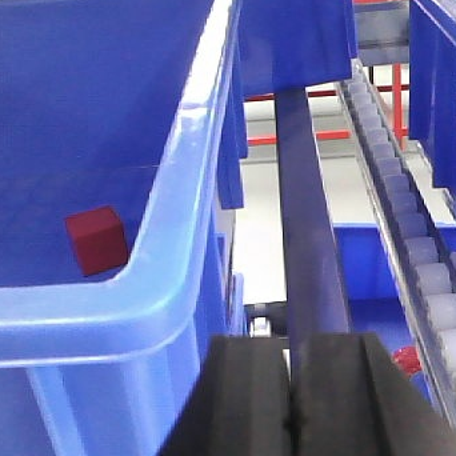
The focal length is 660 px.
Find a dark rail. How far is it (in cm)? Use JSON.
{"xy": [310, 223], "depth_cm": 49.6}
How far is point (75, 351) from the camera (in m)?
0.17
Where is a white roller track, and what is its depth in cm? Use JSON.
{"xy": [424, 290], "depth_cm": 46.2}
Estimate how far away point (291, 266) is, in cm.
44.8
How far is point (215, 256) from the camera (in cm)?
26.2
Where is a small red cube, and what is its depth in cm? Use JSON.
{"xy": [96, 239], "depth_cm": 48.6}
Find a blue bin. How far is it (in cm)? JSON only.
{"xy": [171, 290], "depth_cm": 17.8}
